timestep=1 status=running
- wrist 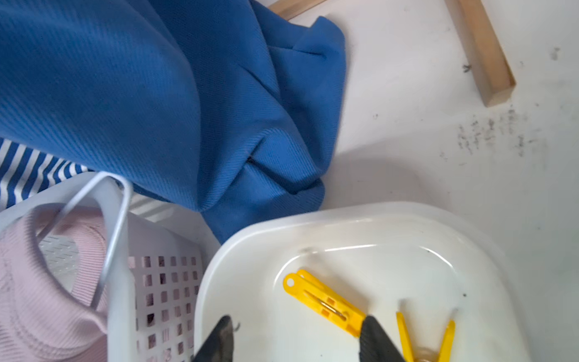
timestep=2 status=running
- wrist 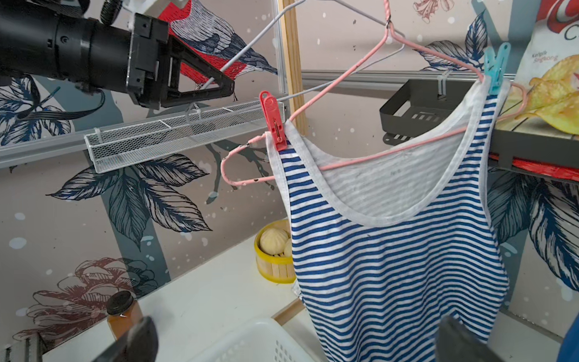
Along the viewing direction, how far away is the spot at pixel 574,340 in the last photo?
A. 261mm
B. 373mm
A. 261mm
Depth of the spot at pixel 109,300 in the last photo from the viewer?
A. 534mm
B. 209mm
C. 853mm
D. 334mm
A. 534mm
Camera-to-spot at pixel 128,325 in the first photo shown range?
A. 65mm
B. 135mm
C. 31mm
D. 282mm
B. 135mm
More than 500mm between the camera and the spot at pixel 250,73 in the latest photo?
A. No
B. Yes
B. Yes
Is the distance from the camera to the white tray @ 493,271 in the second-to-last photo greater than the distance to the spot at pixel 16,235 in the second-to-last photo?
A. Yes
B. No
B. No
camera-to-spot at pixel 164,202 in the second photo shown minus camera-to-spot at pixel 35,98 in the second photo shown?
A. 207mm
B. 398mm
A. 207mm
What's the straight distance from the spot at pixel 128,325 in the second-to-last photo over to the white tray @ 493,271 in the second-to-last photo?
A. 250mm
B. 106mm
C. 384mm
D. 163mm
D. 163mm
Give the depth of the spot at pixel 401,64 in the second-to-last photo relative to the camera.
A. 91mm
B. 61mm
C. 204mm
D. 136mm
C. 204mm
